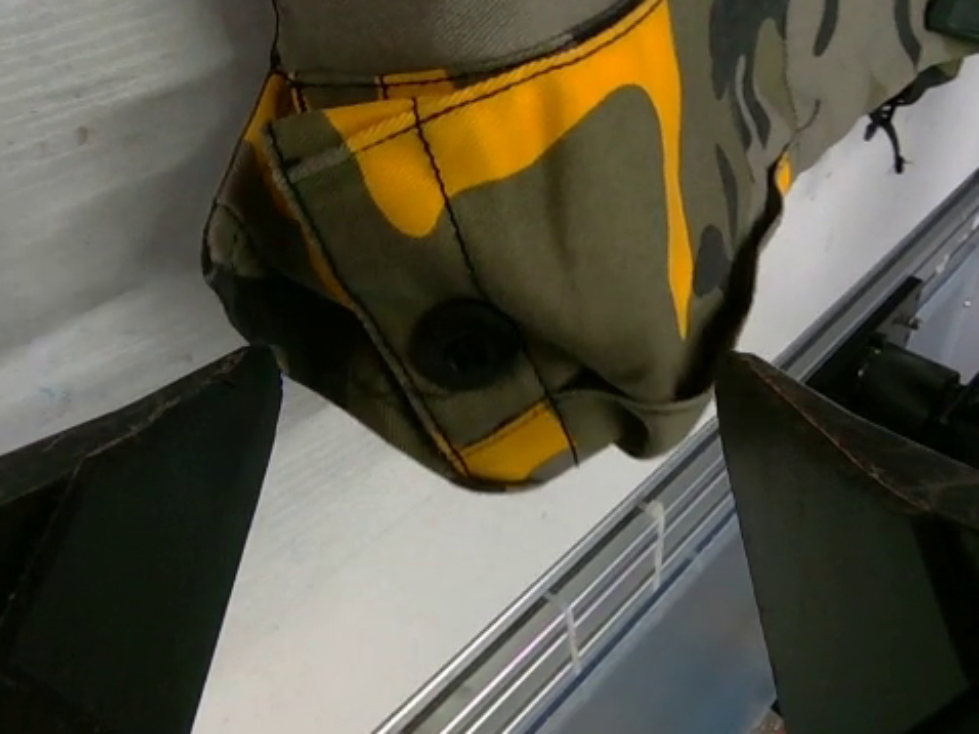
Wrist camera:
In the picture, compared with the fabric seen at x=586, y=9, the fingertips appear lower.
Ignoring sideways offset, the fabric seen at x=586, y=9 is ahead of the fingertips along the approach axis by 4.3 centimetres.
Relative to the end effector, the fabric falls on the right.
